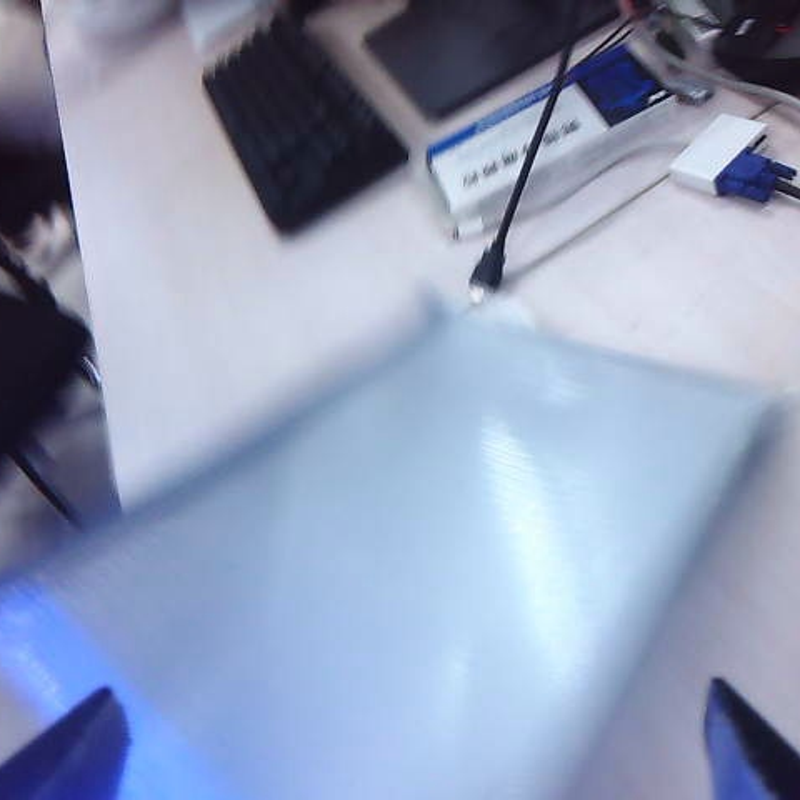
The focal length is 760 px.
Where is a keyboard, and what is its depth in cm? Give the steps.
Location: (300, 117)
Edge pixels: (240, 162), (351, 81)
Apparent size = sqrt((351 - 240)^2 + (162 - 81)^2) = 137 px
True size: about 13.4 cm
Distance from the camera = focal length * true size / apparent size = 760 * 13.4 / 137 = 74.3 cm
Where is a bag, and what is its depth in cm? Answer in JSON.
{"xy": [450, 534], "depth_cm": 43.7}
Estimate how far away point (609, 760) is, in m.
0.342
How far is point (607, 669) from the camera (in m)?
0.365
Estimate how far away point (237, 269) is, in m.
0.676
